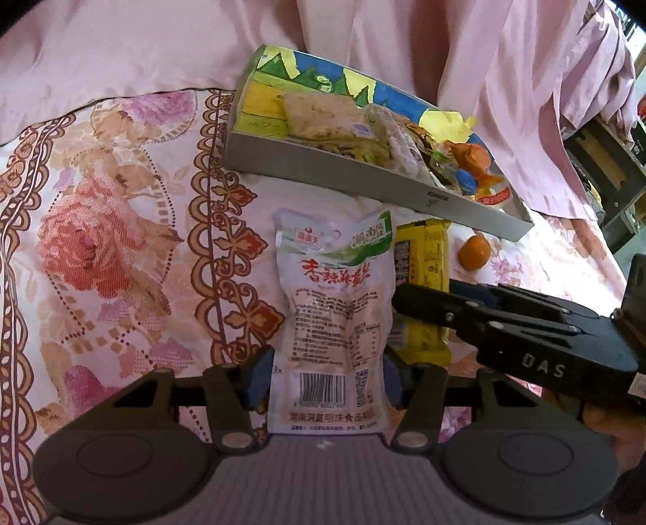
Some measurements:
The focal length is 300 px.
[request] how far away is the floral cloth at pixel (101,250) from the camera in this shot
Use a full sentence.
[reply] Seen from the camera, the floral cloth at pixel (101,250) lies at a depth of 0.141 meters.
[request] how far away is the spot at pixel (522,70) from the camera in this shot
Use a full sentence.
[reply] Seen from the camera, the spot at pixel (522,70) lies at a depth of 0.361 meters.
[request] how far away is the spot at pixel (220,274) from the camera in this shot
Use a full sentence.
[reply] Seen from the camera, the spot at pixel (220,274) lies at a depth of 0.170 meters.
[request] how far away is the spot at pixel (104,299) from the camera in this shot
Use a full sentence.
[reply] Seen from the camera, the spot at pixel (104,299) lies at a depth of 0.133 meters.
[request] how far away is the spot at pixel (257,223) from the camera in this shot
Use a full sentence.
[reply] Seen from the camera, the spot at pixel (257,223) lies at a depth of 0.199 meters.
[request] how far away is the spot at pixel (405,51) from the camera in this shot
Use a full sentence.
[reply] Seen from the camera, the spot at pixel (405,51) lies at a depth of 0.373 meters.
